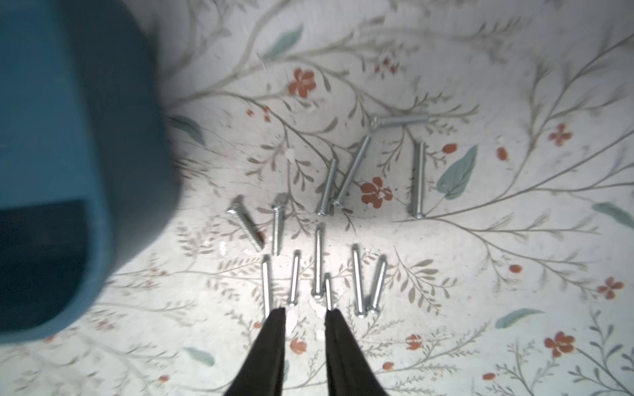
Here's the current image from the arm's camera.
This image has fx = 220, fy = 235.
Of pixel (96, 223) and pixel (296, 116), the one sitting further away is pixel (296, 116).
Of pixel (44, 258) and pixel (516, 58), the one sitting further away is pixel (44, 258).
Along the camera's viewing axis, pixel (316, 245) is fifteen centimetres out.
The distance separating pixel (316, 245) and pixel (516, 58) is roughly fifteen centimetres.
